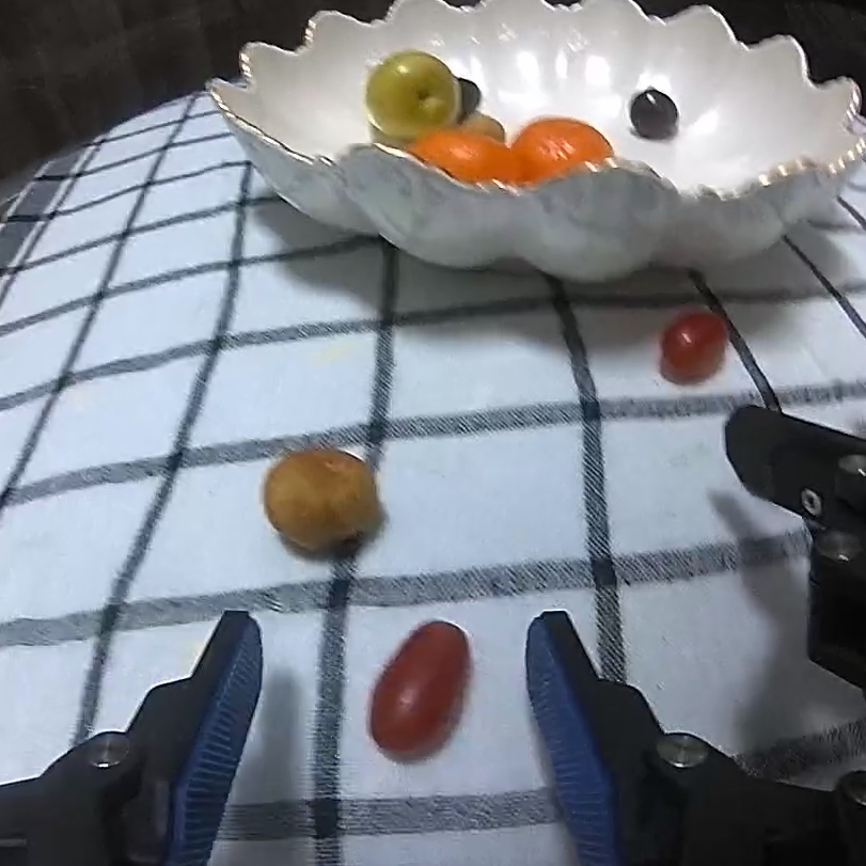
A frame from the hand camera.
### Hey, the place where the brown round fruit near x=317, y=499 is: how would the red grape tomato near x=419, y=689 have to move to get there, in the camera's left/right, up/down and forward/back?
left by 2.3 cm, up by 3.6 cm, forward by 2.6 cm

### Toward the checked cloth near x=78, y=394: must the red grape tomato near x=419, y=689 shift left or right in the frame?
left

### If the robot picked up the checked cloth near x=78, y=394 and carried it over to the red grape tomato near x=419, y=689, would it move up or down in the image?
down

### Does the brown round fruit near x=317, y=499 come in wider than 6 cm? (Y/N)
N

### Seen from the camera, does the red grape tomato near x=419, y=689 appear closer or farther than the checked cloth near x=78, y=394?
closer

